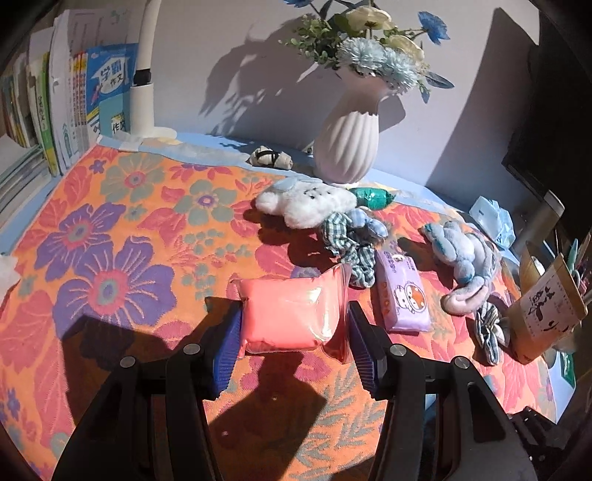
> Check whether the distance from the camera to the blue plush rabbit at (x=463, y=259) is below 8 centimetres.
no
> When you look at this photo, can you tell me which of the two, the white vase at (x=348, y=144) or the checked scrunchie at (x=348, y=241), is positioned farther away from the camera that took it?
The white vase, it's more distant.
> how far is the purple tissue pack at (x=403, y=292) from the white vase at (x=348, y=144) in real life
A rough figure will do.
Best guess: 0.20 metres.
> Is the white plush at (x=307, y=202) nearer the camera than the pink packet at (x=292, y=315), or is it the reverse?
The pink packet, by the look of it.
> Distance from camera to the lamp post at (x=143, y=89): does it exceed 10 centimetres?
yes
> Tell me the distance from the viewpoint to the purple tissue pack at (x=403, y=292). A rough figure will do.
It's about 0.17 metres away.
